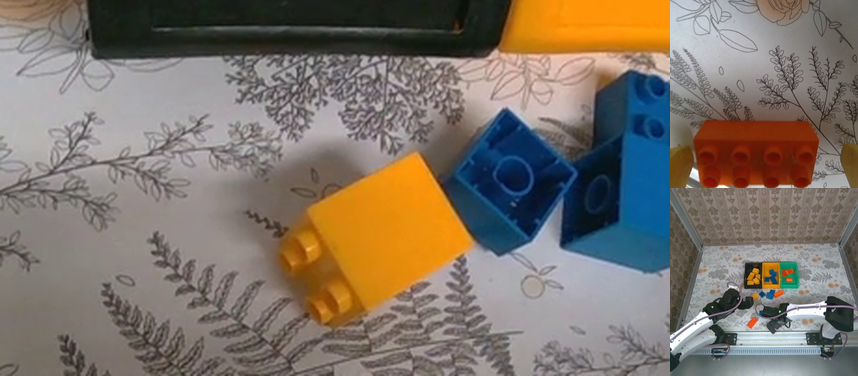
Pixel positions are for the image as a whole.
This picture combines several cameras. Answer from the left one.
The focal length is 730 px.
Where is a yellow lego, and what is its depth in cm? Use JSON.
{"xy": [368, 240], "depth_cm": 19.3}
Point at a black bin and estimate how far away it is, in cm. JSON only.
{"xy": [294, 8], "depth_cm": 19.4}
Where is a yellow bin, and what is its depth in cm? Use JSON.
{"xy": [666, 8], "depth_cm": 23.5}
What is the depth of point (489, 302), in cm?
23.5
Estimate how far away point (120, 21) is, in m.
0.181
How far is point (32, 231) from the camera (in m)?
0.198
